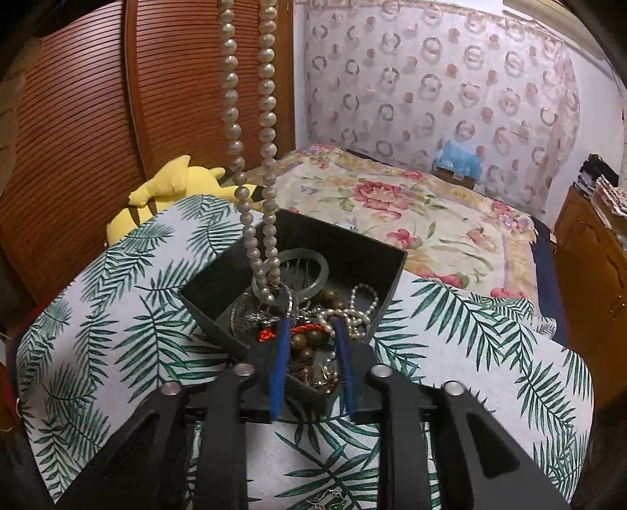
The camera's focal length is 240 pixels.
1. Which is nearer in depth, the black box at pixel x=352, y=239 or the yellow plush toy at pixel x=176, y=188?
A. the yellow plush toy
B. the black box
B
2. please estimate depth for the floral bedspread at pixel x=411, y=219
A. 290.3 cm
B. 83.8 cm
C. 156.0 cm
B
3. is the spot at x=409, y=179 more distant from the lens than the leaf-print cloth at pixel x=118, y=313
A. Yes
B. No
A
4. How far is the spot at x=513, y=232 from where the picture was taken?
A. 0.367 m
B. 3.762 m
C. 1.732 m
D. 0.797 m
D
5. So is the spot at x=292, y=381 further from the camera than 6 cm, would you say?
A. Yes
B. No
A
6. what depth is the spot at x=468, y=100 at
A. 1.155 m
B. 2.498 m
A
